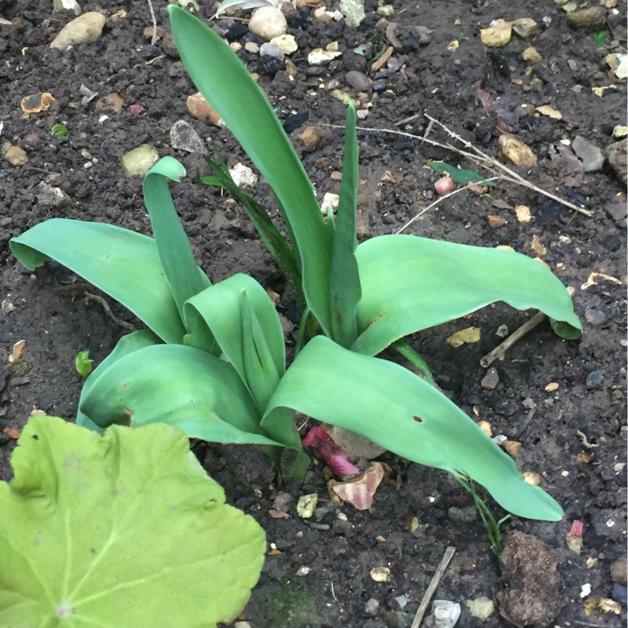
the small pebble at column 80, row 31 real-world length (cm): 4
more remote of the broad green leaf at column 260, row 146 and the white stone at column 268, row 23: white stone
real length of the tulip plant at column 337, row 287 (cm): 30
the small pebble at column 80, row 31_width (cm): 2
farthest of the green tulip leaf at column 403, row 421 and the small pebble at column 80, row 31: small pebble
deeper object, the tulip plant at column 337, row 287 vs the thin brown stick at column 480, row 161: thin brown stick
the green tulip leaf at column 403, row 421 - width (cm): 4
